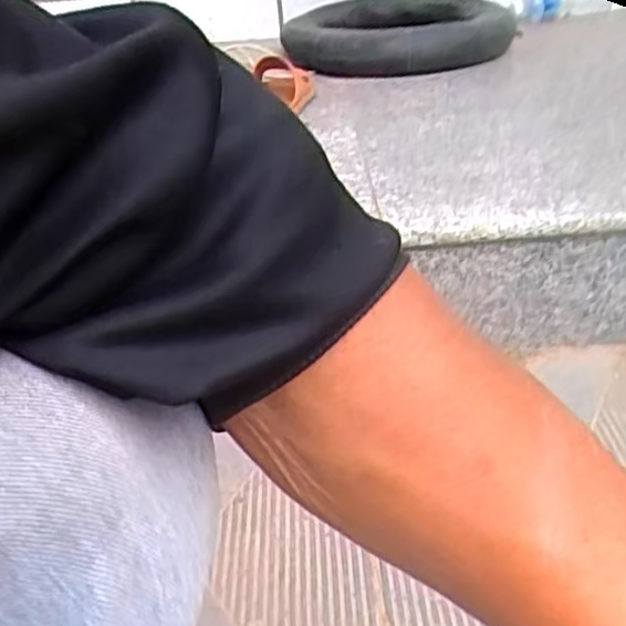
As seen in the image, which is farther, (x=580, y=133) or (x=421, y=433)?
(x=580, y=133)

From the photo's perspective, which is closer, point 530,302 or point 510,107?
point 530,302

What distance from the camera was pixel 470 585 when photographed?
21.3 centimetres

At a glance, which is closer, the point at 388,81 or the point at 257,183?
the point at 257,183

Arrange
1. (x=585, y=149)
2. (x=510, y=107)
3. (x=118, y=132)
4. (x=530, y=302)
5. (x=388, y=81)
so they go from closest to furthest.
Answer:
(x=118, y=132)
(x=530, y=302)
(x=585, y=149)
(x=510, y=107)
(x=388, y=81)

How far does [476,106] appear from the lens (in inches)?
40.60

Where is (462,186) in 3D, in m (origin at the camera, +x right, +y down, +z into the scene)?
(0.159, -0.135, 0.798)

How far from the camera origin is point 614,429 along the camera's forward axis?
0.70 meters

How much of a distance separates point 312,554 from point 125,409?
448mm

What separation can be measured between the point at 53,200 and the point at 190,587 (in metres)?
0.10

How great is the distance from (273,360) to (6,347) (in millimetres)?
61

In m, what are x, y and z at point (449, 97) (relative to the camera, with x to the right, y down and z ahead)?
(0.200, -0.315, 1.099)

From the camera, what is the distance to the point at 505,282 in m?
0.76

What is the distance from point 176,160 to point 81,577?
93 millimetres

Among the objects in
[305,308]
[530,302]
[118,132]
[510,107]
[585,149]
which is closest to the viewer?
[118,132]

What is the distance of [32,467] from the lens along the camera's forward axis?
15.4 cm

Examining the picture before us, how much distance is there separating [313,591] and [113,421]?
435 millimetres

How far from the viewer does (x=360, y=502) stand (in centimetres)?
21.2

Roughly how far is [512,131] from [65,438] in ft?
2.93

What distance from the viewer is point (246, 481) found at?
67.0cm

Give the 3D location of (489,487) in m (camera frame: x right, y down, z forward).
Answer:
(0.046, 0.046, 0.196)

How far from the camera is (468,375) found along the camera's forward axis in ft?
0.65

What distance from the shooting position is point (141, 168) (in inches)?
6.29
